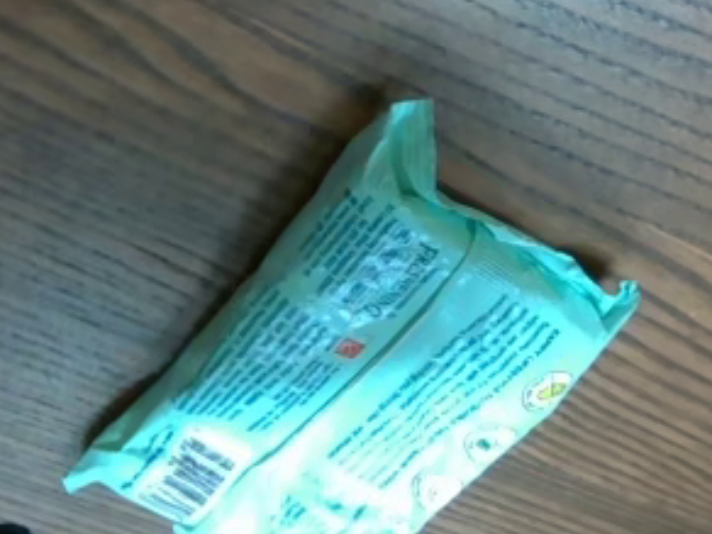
Q1. Do you know how wide the small barcode is? Tell me briefly.
A1. The small barcode: about 0.014m.

Q2. Depth reading at the small barcode? Answer in a sentence.
A2. That's 0.186m.

Q3. Could you estimate how far the green packet is from the camera? Tell me briefly.
A3. Approximately 0.165m.

